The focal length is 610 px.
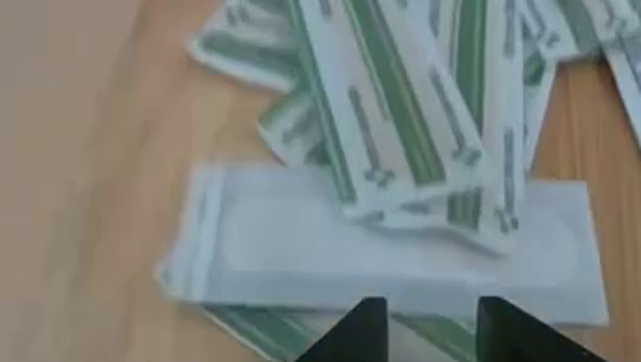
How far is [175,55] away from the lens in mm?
157

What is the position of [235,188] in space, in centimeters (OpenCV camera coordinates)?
(-1.8, 0.2, 13.6)

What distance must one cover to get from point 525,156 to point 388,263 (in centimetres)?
4.2

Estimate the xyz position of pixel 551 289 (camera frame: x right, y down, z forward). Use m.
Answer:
(0.049, 0.023, 0.122)

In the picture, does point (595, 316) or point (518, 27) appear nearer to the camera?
point (595, 316)

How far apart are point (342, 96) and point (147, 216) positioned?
2.06 inches

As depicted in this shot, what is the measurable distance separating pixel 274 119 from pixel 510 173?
0.056m

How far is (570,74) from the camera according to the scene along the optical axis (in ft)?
0.502

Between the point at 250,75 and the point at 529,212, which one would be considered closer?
the point at 529,212

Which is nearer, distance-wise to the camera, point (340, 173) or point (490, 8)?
point (340, 173)

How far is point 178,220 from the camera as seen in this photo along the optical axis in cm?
13.3

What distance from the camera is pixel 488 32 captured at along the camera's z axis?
0.515 ft

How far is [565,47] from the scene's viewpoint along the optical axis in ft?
0.505

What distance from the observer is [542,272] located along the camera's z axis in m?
0.124

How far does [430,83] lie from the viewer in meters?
0.149

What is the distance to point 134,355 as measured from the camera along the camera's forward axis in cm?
11.8

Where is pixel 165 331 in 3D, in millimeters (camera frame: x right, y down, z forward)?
(-30, 29, 120)

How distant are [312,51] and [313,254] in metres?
0.055

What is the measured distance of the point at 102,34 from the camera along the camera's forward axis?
0.160m

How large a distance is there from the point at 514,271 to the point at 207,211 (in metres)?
0.067
